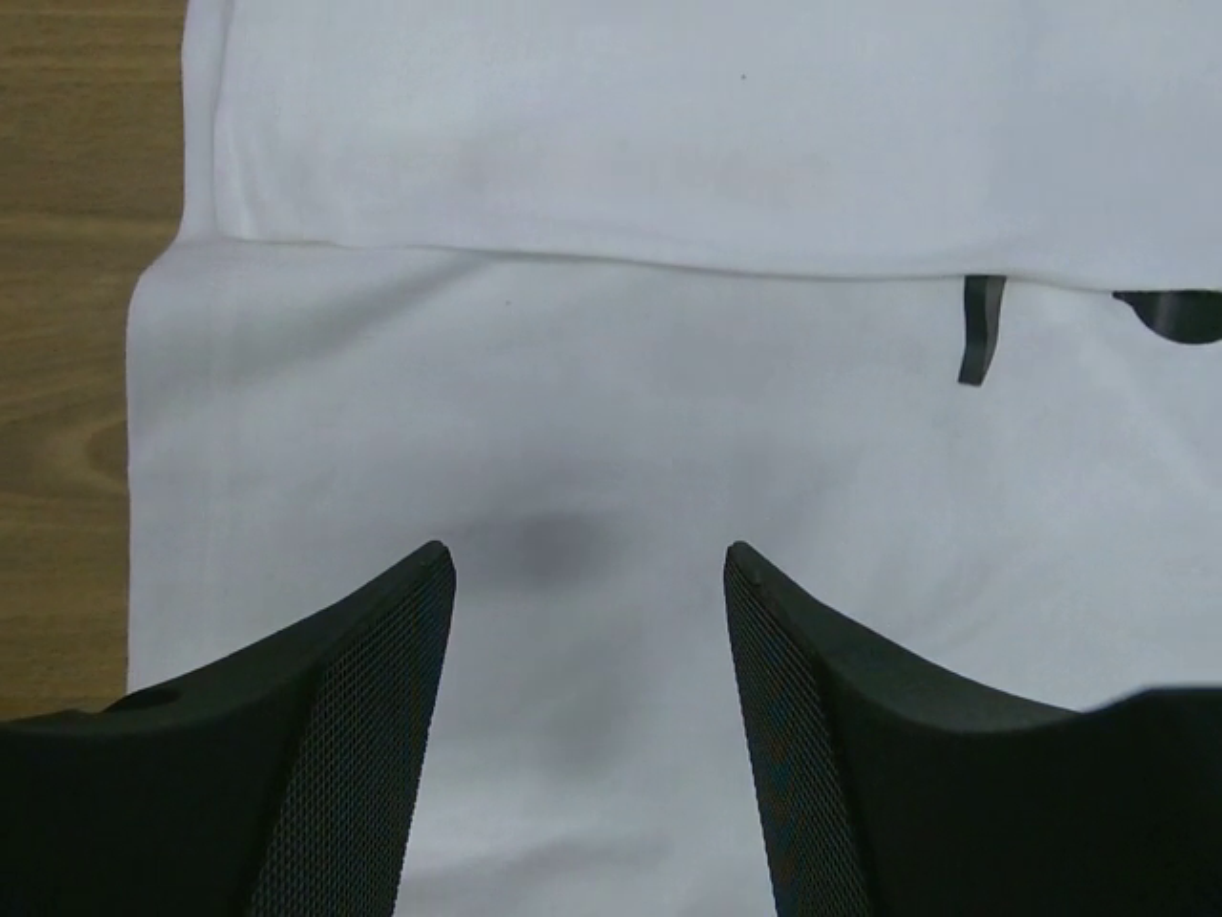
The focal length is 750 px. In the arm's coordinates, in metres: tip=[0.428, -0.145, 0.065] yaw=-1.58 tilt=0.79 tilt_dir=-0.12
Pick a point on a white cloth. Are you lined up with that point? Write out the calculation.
White cloth: pixel (583, 421)
Where the gripper would land if it went straight down: (572, 522)
Error right in the image ≈ 0.003 m
Error up in the image ≈ 0.026 m
Image right, in the arm's axes = (cos(yaw), sin(yaw)) = (cos(-1.58), sin(-1.58)) = (-0.009, -1.000)
Image up, in the arm's axes = (-sin(yaw), cos(yaw)) = (1.000, -0.009)
Move = error right · image right + error up · image up = 0.003 · (-0.009, -1.000) + 0.026 · (1.000, -0.009) = (0.026, -0.003) m
Target = tip + move = (0.428, -0.145) + (0.026, -0.003) = (0.454, -0.148) m
Length of the move = √(0.026² + (-0.003)²) = 0.026 m
Lined up (within 0.02 m)? 0.026 ≥ 0.02, so no
